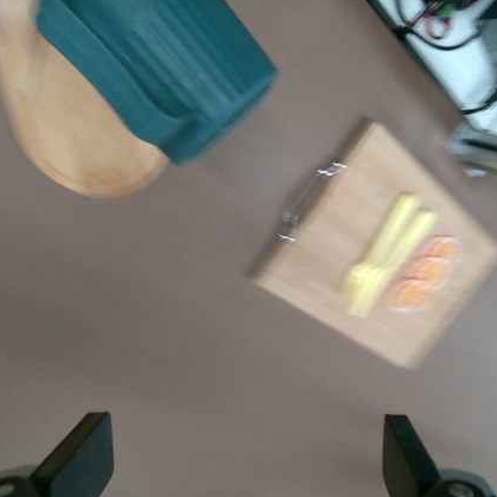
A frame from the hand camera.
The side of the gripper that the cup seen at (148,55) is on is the left.
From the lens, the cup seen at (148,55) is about 20.0 centimeters away.
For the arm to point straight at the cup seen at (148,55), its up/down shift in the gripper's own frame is 15.1 centimeters up.
